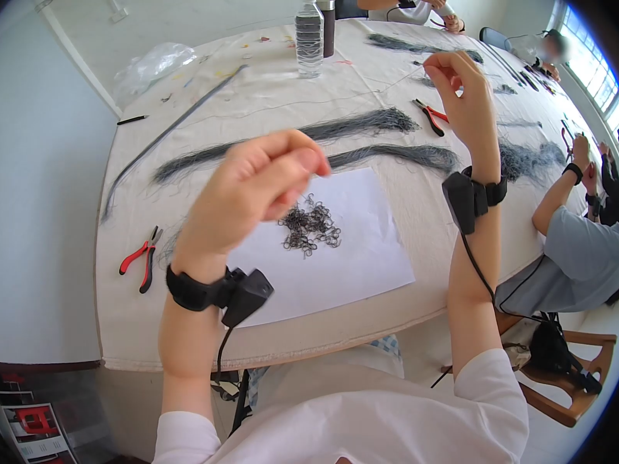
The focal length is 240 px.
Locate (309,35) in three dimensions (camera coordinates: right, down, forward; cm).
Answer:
(1.2, -42.5, 38.2)

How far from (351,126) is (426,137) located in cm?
16.2

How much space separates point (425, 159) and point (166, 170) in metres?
0.50

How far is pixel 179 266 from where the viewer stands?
0.17 meters

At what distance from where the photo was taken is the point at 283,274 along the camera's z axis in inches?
13.38

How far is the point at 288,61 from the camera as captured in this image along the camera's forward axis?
0.52 meters

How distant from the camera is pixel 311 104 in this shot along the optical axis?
1.480 ft

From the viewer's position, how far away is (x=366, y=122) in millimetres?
432

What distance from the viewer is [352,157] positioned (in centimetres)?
41.0

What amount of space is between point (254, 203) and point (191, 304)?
0.11m

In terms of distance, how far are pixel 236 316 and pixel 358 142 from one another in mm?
364

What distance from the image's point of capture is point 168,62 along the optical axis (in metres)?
0.47

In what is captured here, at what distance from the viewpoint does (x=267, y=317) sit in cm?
31.8

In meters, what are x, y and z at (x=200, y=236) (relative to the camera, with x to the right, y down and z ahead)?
(-0.078, 0.003, 0.157)

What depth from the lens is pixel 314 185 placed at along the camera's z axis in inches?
15.31

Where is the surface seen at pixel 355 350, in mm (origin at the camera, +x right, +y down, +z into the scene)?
(98, 238, 432)

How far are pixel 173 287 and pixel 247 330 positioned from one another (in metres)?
0.17

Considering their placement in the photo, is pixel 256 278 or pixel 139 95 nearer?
pixel 256 278

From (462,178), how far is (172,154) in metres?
0.50
